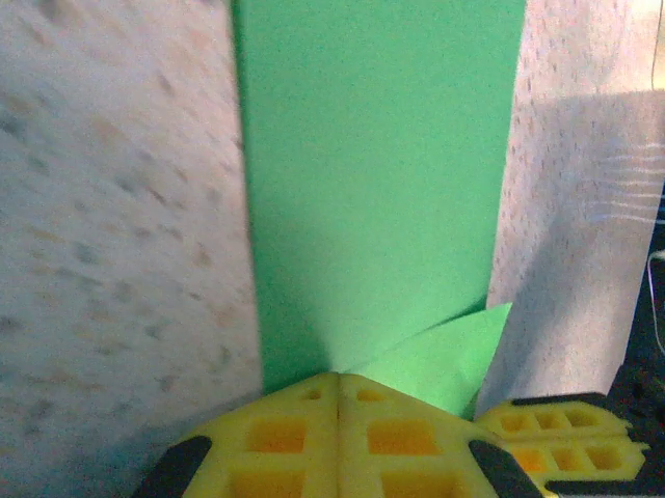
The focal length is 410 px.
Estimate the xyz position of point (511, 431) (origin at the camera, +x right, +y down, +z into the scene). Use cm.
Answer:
(7.1, 7.2, 15.8)

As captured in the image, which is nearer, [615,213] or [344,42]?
[344,42]

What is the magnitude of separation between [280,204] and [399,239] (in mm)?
41

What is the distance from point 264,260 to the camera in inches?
2.99

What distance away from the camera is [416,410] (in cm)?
7.2

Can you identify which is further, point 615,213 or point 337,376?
point 615,213

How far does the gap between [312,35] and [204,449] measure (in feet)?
0.240

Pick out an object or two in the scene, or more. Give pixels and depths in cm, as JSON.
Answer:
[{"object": "long strip", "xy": [374, 187], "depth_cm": 9.6}]

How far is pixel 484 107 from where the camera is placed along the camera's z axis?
12.8cm

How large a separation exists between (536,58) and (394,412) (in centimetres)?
14.6

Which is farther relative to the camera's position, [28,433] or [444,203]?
[444,203]

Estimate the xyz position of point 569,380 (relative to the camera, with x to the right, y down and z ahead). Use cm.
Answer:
(17.5, 9.8, 29.6)

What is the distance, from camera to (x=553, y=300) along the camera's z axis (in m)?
0.226

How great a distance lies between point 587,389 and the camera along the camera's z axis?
36.3 cm

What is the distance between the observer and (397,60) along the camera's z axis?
94 millimetres

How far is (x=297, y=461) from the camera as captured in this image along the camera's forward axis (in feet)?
0.190

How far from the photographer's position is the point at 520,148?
0.155 metres
